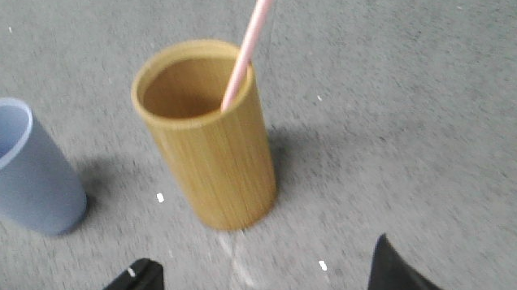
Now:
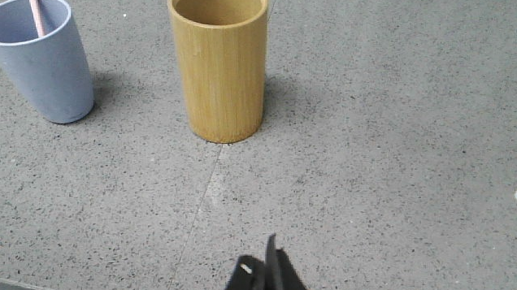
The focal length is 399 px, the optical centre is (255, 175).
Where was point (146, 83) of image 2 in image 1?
[142, 163]
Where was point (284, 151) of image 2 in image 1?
[310, 229]
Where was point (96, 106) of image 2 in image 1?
[90, 203]
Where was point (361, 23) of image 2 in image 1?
[375, 36]
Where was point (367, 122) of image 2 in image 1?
[406, 170]
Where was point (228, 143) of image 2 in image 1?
[242, 228]
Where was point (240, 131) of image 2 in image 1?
[252, 213]
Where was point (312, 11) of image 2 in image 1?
[316, 34]
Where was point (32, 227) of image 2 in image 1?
out of view
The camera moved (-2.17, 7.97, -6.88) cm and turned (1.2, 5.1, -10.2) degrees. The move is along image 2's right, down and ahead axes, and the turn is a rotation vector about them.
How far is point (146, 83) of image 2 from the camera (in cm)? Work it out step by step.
Same point in image 1: (142, 163)
Lens distortion: small
Corrected for the turn = (142, 163) rotated by (-1.2, -5.1, 10.2) degrees = (106, 147)
Shift in y = 147 - 83 = 64 px
Pixels from centre = 147 - 175 = -28 px
Depth = (focal length × move down - pixels from centre × move ahead) / shift = (399 × 7.97 - (-28) × (-6.88)) / 64 = (3180.03 - 192.64) / 64 = 2987.39 / 64 = 46.7 cm
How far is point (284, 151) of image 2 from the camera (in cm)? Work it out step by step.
Same point in image 1: (310, 229)
Lens distortion: small
Corrected for the turn = (310, 229) rotated by (-1.2, -5.1, 10.2) degrees = (263, 243)
Shift in y = 243 - 151 = 92 px
Pixels from centre = 243 - 175 = 68 px
Depth = (focal length × move down - pixels from centre × move ahead) / shift = (399 × 7.97 - 68 × (-6.88)) / 92 = (3180.03 - (-467.84)) / 92 = 3647.87 / 92 = 39.7 cm
